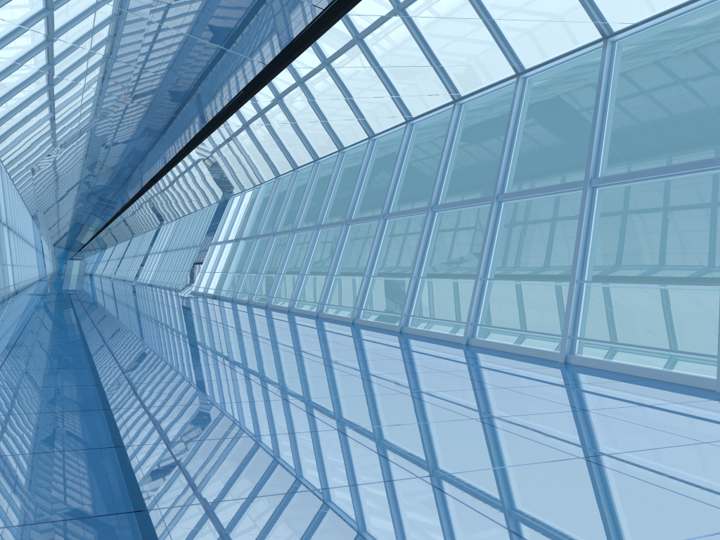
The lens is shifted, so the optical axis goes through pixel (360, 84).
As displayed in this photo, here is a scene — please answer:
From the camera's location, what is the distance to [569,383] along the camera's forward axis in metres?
5.63

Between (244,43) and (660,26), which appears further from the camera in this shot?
(660,26)

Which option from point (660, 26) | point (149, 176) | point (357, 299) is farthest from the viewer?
point (660, 26)

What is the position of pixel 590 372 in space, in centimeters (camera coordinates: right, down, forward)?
(248, 310, 641)

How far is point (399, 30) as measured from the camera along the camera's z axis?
23.5ft

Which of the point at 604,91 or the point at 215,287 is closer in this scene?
the point at 604,91

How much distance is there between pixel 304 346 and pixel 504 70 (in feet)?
17.8

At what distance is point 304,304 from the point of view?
32.0 metres

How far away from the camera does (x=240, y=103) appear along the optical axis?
1028 centimetres

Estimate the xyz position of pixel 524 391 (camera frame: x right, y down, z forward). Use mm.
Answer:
(1407, 2636, 5103)

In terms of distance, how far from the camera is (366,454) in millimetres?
3129

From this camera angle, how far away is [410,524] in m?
2.25

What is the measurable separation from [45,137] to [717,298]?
5513 cm

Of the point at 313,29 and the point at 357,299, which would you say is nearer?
the point at 313,29

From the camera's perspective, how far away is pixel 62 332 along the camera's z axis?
8556 mm

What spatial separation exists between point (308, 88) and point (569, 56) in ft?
14.0

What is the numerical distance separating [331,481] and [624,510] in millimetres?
1242

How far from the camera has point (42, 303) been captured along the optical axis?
15.5m

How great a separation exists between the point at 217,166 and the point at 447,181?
28160 mm

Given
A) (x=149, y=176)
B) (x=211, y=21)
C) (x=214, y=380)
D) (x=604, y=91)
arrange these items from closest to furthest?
1. (x=214, y=380)
2. (x=211, y=21)
3. (x=604, y=91)
4. (x=149, y=176)

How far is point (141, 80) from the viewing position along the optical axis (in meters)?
9.69

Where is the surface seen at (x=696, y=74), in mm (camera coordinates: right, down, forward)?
(31885, -977, 56418)

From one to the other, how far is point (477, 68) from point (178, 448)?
24.8ft
